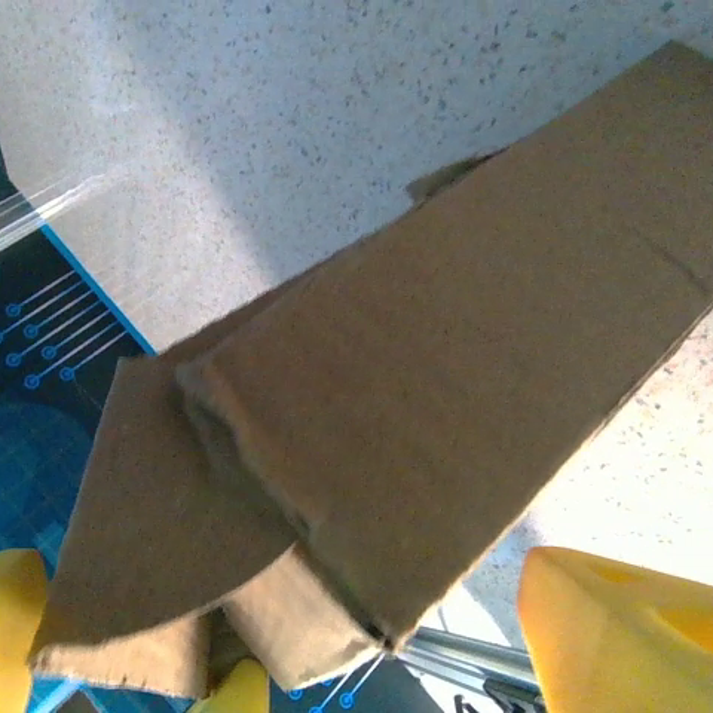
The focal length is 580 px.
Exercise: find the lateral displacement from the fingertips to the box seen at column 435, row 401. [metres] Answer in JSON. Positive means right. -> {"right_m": 0.025}
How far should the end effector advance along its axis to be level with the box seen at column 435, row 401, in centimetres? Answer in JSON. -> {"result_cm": 1.4}
